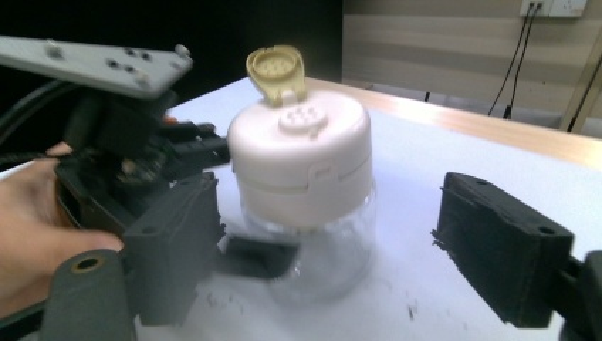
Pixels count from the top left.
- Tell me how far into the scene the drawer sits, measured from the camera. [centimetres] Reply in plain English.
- No drawer in view, so I can't say.
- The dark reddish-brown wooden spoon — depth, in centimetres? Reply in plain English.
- I can't answer that: there isn't a dark reddish-brown wooden spoon in the photo.
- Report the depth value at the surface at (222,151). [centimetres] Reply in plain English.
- The camera is 22.5 cm from the surface at (222,151).
